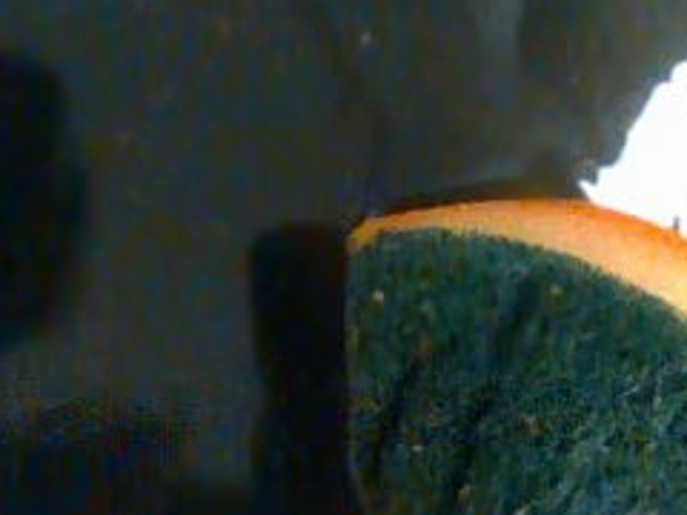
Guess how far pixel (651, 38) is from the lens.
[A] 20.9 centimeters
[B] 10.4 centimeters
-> B
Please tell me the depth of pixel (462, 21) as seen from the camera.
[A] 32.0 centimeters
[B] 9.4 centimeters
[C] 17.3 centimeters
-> B
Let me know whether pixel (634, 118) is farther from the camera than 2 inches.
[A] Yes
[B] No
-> A
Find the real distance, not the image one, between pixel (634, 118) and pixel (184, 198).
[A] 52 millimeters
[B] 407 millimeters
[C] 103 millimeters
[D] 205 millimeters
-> A
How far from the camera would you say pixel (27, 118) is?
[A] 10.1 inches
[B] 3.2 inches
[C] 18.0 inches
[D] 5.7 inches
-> B
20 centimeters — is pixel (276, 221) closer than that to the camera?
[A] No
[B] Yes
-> B
